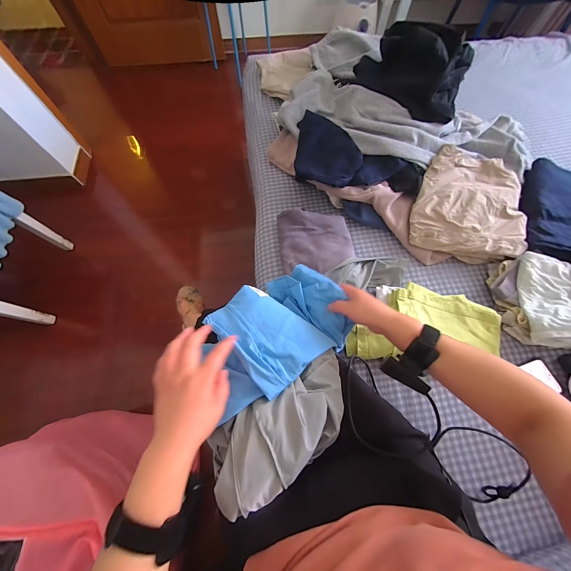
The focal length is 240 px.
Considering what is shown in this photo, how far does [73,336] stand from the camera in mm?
1668

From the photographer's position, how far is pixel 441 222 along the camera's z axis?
614mm

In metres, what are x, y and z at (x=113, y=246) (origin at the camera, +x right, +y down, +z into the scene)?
(-1.210, -0.272, 1.718)

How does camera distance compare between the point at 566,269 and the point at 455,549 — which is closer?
the point at 455,549

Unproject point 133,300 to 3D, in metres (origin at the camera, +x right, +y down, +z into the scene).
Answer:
(-1.290, 0.127, 2.070)

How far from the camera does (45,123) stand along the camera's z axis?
1.126 metres

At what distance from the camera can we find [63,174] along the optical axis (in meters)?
1.249

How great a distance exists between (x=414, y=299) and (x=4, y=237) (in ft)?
4.537

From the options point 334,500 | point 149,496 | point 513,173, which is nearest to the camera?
point 149,496

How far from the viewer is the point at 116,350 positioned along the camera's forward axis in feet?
6.549

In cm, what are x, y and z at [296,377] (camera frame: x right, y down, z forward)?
(1.7, 14.0, 36.9)

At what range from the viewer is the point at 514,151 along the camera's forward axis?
2.182ft

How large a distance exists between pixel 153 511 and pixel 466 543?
277mm

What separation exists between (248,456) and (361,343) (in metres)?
0.336

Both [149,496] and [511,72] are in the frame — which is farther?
[511,72]

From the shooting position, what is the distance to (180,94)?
2033mm

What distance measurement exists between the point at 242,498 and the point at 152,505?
0.097m

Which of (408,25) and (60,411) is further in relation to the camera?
(60,411)

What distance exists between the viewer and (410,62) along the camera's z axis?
23.39 inches

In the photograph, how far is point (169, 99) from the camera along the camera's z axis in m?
2.050

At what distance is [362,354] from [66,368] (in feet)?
6.694

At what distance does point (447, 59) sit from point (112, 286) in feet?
7.061

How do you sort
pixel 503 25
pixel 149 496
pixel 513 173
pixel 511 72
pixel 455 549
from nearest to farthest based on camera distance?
pixel 455 549 → pixel 149 496 → pixel 513 173 → pixel 511 72 → pixel 503 25
